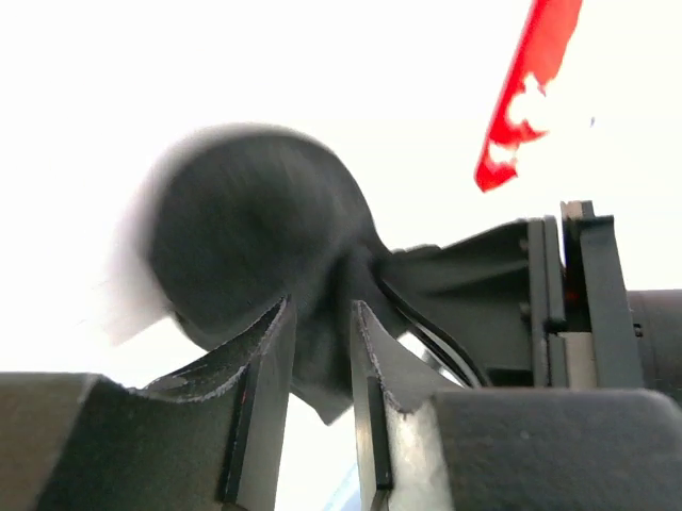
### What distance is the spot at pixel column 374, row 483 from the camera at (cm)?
6.5 cm

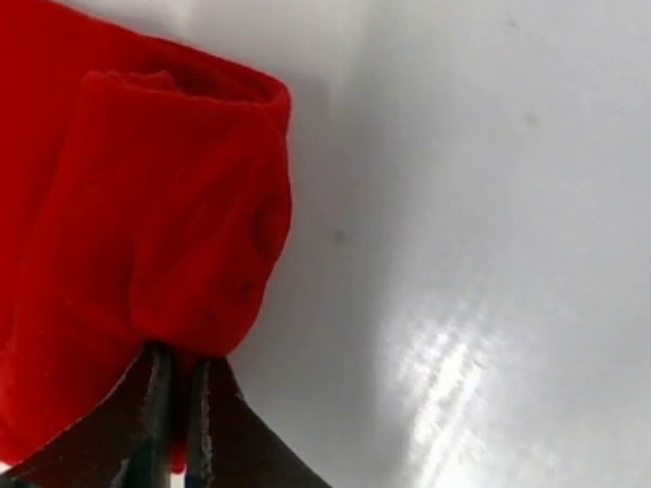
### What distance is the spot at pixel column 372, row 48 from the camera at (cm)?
14.9 cm

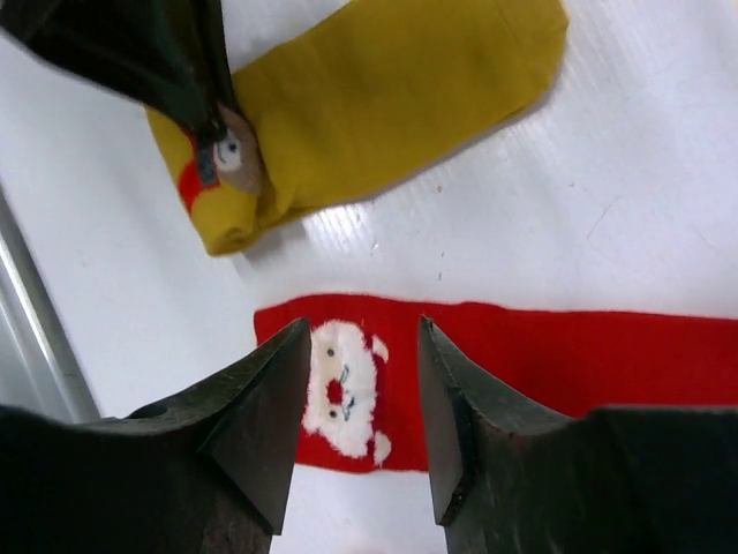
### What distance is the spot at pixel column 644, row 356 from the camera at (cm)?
18.1 cm

